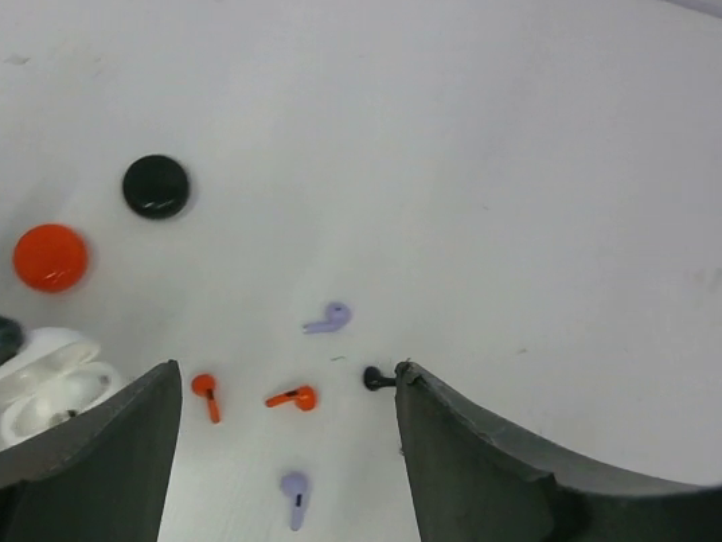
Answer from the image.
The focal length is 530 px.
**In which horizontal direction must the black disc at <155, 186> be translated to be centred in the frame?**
Right

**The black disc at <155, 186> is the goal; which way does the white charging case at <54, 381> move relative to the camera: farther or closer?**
Farther

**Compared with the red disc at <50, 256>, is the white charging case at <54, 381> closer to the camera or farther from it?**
Closer

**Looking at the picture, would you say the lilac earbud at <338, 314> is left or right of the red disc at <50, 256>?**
Right

